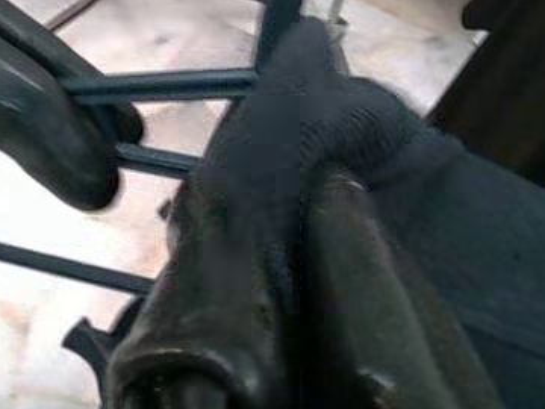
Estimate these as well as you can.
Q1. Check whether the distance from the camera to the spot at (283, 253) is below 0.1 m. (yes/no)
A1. Yes

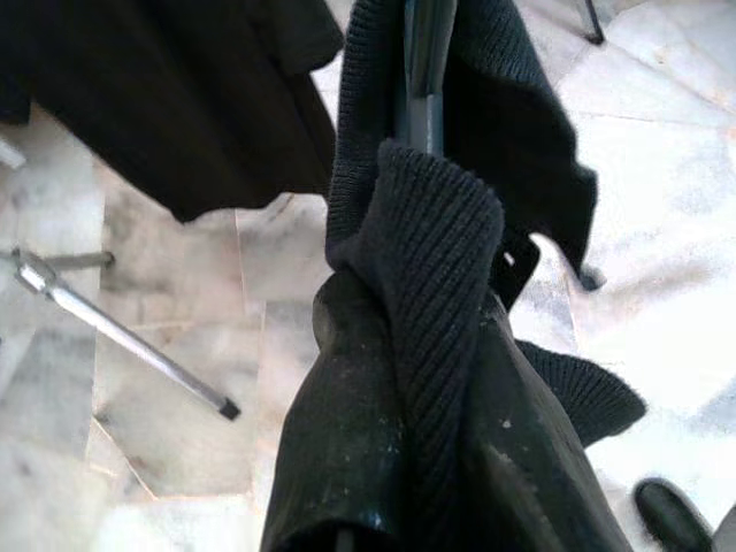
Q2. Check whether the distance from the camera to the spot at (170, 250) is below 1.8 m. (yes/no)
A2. Yes

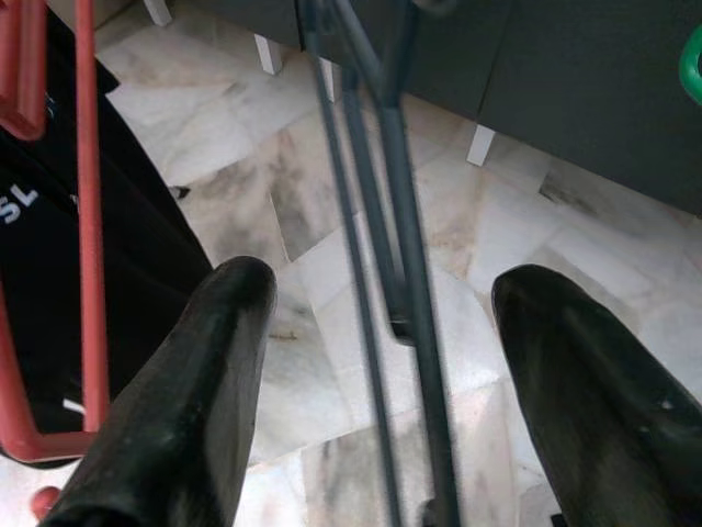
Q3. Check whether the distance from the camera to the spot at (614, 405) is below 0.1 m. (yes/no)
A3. Yes

